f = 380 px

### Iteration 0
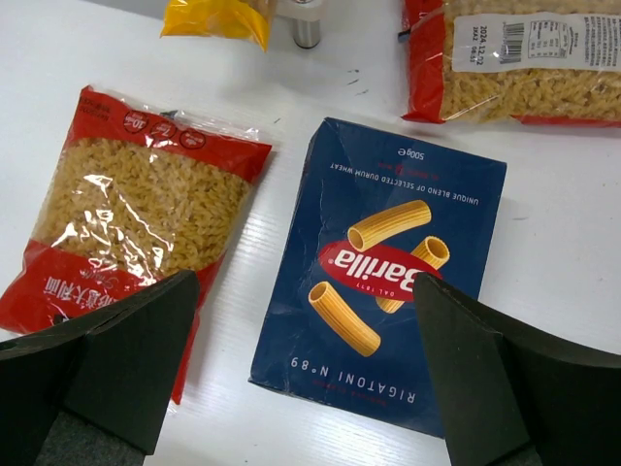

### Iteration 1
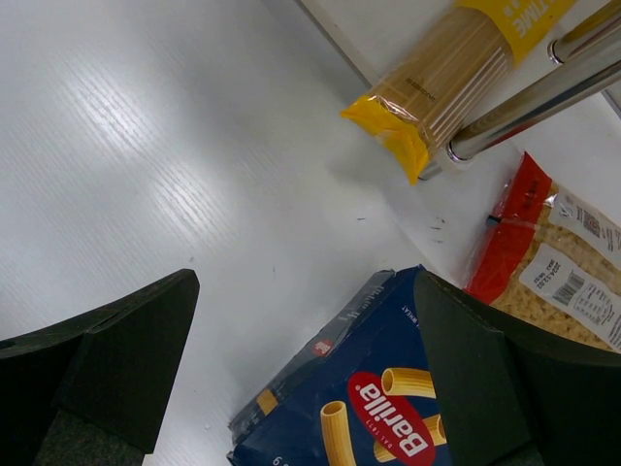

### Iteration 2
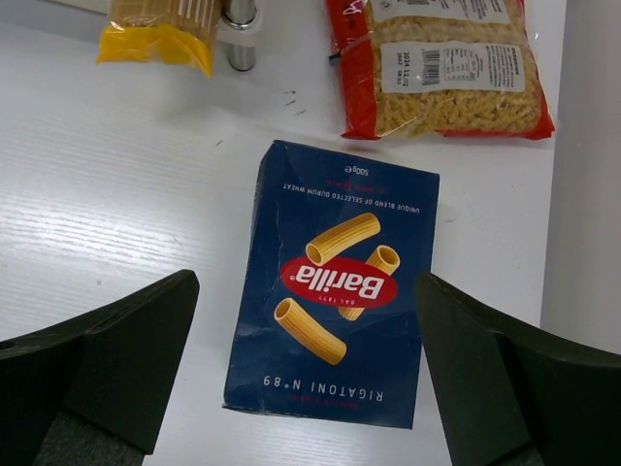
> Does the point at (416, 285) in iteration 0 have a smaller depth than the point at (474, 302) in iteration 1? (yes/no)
No.
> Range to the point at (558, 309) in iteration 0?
Roughly 0.331 m.
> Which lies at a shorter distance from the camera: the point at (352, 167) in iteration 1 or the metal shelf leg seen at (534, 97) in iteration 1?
The metal shelf leg seen at (534, 97) in iteration 1.
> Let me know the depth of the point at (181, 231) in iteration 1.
Roughly 0.329 m.
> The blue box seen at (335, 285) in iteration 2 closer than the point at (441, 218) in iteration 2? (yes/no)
Yes.
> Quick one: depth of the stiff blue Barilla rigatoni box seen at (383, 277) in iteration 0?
Roughly 0.266 m.
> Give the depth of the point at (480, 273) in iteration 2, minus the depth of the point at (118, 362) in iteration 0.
0.290 m.
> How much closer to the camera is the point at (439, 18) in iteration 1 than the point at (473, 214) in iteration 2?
0.052 m.
